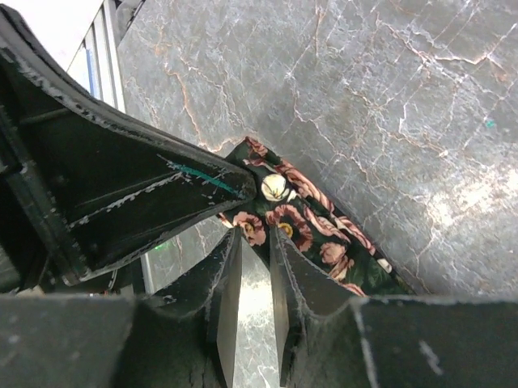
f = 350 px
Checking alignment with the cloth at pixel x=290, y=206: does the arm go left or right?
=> Right!
